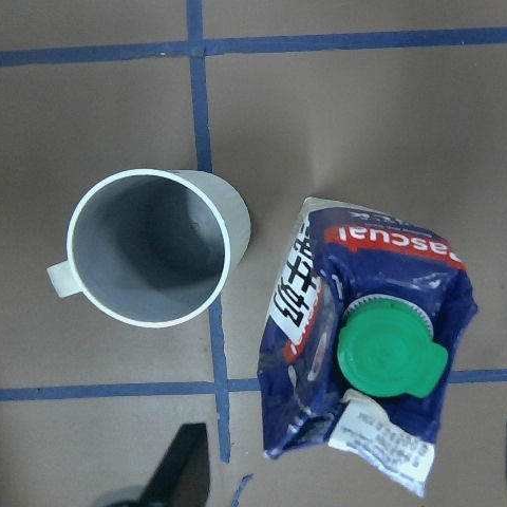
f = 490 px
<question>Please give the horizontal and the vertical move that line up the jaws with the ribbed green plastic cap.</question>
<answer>It needs 0.010 meters right and 0.026 meters up.</answer>
